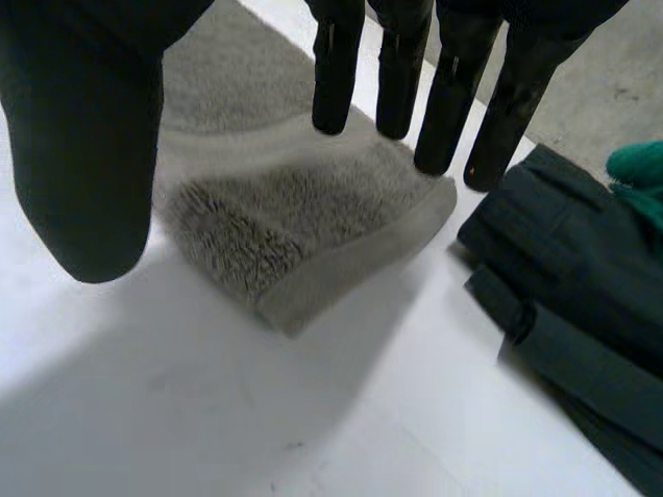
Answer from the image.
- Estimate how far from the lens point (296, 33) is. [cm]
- 38.2 centimetres
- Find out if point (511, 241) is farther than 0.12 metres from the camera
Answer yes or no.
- yes
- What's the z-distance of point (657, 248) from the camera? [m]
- 0.202 metres
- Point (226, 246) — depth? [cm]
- 15.2 centimetres
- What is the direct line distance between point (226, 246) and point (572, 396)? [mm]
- 171 millimetres
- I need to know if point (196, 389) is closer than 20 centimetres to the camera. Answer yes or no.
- yes
